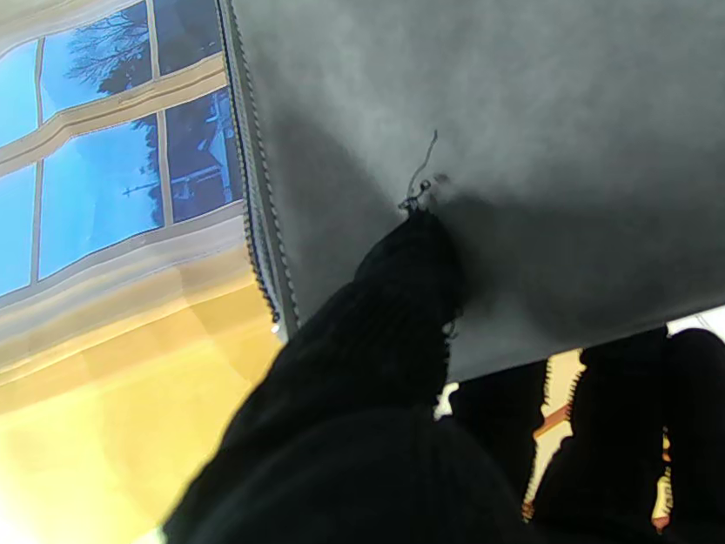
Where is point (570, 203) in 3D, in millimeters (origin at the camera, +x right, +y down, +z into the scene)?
(47, -15, 101)

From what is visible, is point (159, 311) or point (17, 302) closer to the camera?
point (159, 311)

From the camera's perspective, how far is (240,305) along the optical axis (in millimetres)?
590

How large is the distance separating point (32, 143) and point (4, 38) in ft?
0.98

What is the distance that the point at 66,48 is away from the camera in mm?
888

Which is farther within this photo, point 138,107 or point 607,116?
point 138,107

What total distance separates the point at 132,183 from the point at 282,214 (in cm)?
65.0

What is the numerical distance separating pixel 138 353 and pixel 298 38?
54.7 centimetres

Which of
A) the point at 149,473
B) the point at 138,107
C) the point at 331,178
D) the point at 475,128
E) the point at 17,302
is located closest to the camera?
the point at 475,128

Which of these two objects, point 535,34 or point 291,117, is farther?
point 291,117

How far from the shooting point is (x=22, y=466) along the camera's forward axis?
0.59 m

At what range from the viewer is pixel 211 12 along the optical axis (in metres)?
0.82

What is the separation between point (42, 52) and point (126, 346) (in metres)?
0.61

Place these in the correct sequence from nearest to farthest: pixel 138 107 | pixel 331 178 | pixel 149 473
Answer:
pixel 331 178, pixel 149 473, pixel 138 107

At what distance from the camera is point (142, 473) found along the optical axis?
1.794 ft

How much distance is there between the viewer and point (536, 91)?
0.10 meters

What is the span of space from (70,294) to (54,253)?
0.245 feet

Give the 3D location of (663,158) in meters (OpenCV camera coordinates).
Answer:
(0.061, -0.023, 0.089)

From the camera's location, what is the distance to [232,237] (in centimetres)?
63.5

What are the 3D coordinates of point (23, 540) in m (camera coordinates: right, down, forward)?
(-0.360, 0.289, 0.562)

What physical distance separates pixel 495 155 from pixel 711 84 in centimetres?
4.6

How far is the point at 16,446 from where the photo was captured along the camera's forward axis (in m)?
0.61

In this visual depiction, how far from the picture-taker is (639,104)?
0.09 metres
